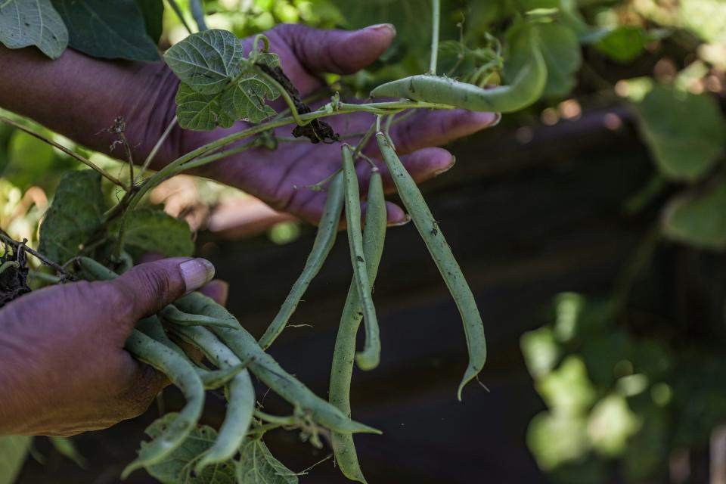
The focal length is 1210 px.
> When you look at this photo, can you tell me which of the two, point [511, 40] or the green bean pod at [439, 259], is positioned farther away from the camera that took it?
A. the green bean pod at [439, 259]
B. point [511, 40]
B
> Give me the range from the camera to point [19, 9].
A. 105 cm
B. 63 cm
B
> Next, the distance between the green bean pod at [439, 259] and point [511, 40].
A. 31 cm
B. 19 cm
A
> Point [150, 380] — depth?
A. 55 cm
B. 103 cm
A
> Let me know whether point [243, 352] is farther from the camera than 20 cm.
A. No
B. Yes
B
